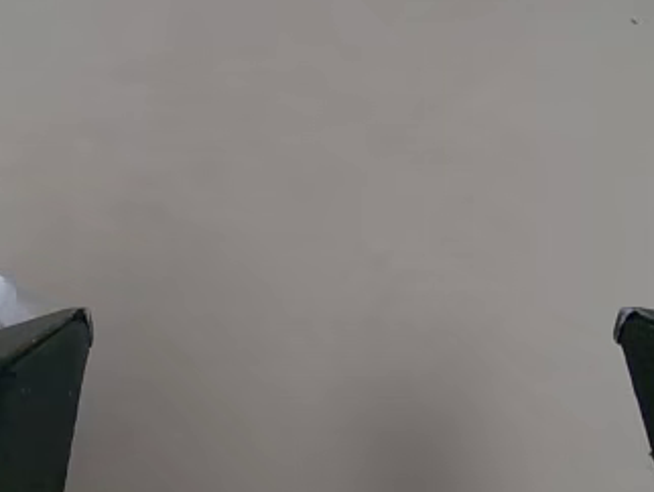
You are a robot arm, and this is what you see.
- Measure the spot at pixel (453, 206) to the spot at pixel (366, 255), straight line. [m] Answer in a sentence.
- In the real scene, the spot at pixel (453, 206) and the spot at pixel (366, 255) are separated by 0.02 m, point to point.
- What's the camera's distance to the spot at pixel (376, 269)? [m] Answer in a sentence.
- The range from the camera to the spot at pixel (376, 269) is 0.18 m.
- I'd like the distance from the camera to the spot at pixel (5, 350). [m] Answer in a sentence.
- From the viewpoint of this photo, the spot at pixel (5, 350) is 0.08 m away.
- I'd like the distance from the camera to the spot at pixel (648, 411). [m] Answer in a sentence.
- From the lens, the spot at pixel (648, 411) is about 0.10 m away.
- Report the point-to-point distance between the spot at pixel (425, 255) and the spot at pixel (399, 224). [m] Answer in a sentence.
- The actual distance between the spot at pixel (425, 255) and the spot at pixel (399, 224) is close to 0.01 m.
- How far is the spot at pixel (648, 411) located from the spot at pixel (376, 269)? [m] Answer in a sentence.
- The 3D distance between the spot at pixel (648, 411) and the spot at pixel (376, 269) comes to 0.09 m.
